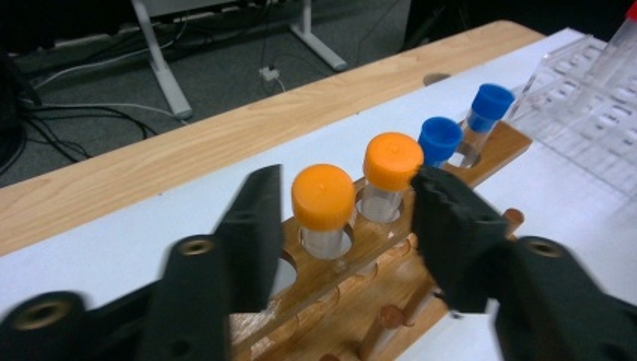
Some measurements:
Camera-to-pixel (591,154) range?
28.8 cm.
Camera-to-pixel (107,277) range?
21.1 cm.
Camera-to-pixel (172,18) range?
172.5 cm.
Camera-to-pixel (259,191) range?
8.6 cm.
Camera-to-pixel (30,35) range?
150.1 cm.
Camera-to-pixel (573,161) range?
29.5 cm.
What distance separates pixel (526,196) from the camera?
26.9 cm.
